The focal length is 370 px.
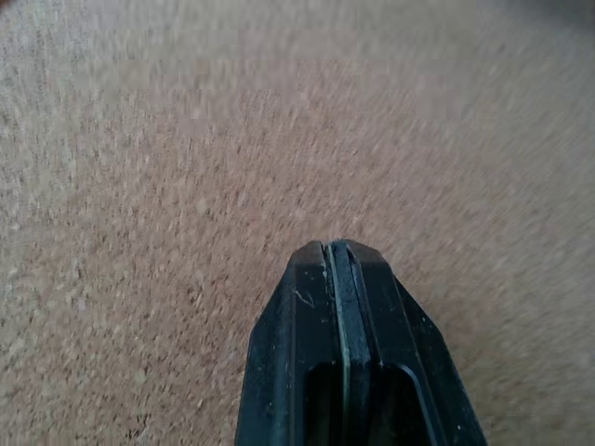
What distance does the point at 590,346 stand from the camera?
12.1cm

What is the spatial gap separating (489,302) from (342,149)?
0.08 m

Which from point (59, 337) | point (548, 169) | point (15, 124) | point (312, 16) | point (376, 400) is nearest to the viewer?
point (376, 400)

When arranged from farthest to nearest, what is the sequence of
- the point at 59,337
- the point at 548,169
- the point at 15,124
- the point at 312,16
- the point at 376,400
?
the point at 312,16, the point at 548,169, the point at 15,124, the point at 59,337, the point at 376,400

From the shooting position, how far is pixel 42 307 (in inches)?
4.04

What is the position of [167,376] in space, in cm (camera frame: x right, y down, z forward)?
(-3.5, 4.2, 10.0)

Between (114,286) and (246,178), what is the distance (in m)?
0.06

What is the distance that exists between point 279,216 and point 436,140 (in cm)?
7.6

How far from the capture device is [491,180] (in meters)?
0.15

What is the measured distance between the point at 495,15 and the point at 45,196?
22.8 centimetres

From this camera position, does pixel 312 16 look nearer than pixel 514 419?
No

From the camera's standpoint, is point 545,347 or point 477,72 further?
point 477,72

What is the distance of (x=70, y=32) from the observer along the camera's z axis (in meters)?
0.15

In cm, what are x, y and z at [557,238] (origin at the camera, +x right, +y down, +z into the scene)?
(10.0, 0.5, 13.9)

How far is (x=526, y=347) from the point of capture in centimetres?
11.8

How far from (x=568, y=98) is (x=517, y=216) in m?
0.08

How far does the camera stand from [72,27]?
0.493 ft

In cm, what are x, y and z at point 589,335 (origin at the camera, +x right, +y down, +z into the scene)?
(9.9, 3.8, 12.2)

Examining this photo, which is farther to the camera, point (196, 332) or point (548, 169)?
point (548, 169)

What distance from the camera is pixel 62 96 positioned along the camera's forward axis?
5.31 inches

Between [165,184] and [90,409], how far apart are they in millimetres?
70

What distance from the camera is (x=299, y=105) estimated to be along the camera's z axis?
0.15 m

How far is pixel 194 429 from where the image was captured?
95 mm
